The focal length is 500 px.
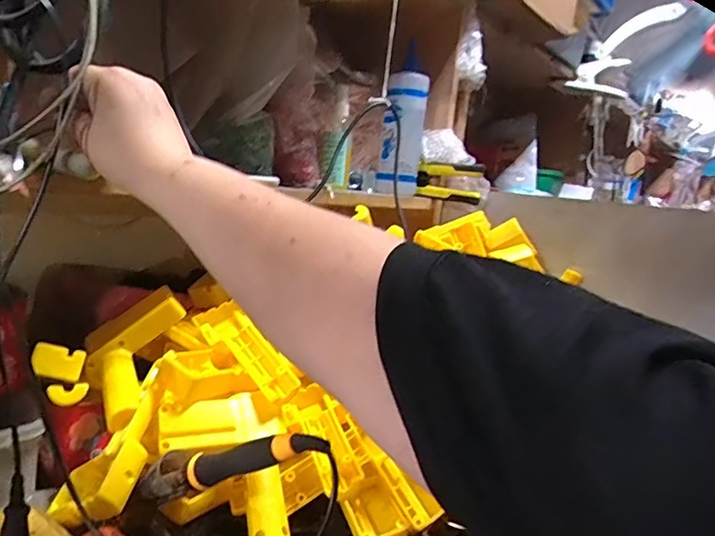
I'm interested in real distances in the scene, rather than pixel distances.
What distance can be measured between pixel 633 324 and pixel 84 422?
470mm

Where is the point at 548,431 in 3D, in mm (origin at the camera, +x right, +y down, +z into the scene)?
(69, 59, 184)

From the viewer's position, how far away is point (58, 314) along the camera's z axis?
1.813ft

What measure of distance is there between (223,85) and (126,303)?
0.879 feet

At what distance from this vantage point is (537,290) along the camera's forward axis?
0.740 feet

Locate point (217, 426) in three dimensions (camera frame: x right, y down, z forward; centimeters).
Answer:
(-12.2, 13.7, 42.5)

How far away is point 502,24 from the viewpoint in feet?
2.859

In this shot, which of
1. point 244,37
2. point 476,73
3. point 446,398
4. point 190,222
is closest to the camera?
point 446,398

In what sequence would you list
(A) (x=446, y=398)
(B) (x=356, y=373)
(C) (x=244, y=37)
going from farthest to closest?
(C) (x=244, y=37), (B) (x=356, y=373), (A) (x=446, y=398)

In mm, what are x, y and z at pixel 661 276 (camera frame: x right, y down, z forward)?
(421, 12, 717)

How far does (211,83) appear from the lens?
54.9cm

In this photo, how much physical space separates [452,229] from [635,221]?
23.6 centimetres

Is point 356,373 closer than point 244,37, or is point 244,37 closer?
point 356,373

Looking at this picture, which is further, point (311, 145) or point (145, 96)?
point (311, 145)

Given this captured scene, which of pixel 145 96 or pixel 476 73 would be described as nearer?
pixel 145 96

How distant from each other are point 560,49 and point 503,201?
17.94 inches

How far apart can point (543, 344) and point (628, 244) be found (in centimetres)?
58.8

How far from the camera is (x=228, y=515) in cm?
43.4

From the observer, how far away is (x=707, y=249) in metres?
0.647

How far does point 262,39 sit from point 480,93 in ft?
1.759

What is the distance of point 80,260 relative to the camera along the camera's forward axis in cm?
61.9

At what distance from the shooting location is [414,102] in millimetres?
744

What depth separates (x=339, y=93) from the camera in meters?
0.676
